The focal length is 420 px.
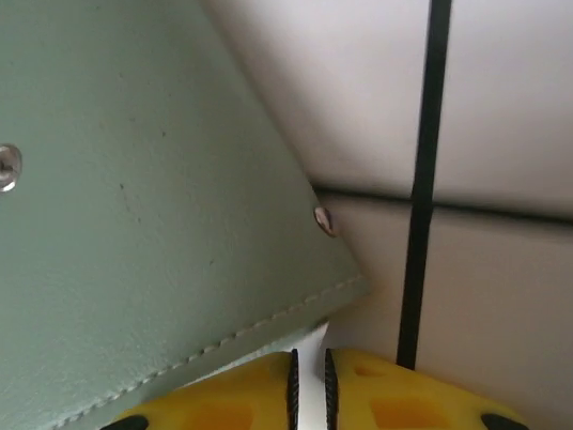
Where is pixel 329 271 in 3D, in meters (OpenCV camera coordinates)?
(0.009, 0.011, 0.085)

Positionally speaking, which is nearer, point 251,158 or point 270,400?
point 270,400

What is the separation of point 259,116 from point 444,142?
1.60 inches

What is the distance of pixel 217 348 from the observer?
78 mm

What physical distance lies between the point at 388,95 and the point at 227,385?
0.061 meters

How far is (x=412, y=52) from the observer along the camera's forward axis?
76 millimetres

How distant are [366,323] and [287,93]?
53mm

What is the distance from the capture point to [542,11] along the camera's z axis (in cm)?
6.3

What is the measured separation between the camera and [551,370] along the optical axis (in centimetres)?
6.8

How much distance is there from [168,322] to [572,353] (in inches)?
2.71

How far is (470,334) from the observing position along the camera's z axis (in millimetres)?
76

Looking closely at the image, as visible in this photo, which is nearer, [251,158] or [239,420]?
[239,420]

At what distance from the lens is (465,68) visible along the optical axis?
7.1 centimetres

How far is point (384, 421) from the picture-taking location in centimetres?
6.9

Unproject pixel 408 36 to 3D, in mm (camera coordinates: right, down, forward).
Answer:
(22, -33, 76)

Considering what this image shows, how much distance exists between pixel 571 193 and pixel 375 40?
44 mm

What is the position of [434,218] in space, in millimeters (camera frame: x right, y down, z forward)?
(28, 1, 77)

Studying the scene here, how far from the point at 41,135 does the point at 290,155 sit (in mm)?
51

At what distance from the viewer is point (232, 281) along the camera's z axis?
81 mm

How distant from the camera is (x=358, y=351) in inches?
3.39

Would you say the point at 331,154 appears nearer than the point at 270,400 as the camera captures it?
No
